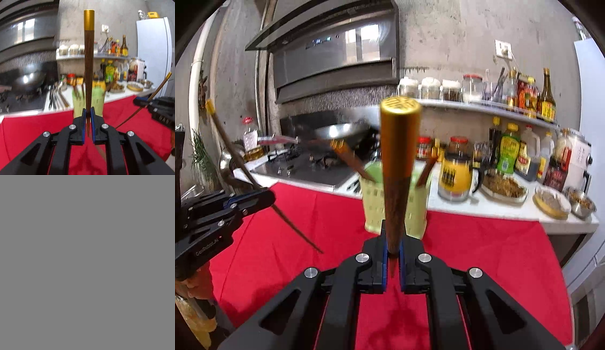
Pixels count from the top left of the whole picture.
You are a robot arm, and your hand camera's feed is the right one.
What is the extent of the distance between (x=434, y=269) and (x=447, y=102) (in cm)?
64.3

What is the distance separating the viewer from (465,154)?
466 mm

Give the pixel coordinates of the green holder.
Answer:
(374, 205)

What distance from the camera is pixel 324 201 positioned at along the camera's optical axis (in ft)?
1.582

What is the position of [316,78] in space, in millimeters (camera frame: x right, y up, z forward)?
(-445, 617, 751)

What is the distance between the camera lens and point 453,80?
617mm

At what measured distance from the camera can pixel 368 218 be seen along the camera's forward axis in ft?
1.216

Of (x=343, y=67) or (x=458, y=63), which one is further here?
(x=343, y=67)

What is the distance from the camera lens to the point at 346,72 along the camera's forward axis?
27.65 inches

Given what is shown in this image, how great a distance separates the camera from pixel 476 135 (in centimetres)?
70.2

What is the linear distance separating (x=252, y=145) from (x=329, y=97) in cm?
79.8

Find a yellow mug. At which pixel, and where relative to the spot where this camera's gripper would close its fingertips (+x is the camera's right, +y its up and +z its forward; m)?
[455, 175], offset (0.172, 0.061, 0.304)

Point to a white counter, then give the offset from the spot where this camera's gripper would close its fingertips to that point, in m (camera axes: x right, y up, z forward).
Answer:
(484,210), offset (0.273, -0.041, 0.304)

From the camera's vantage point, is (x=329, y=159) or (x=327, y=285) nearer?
(x=327, y=285)

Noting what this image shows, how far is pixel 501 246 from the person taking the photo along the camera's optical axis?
305 millimetres

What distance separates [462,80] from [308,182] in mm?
797

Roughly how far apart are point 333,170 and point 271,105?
97.5 cm

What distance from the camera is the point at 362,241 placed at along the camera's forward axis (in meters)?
0.347

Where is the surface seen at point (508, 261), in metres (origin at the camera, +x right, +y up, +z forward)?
(0.253, -0.167, 0.264)

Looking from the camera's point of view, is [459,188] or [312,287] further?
[459,188]
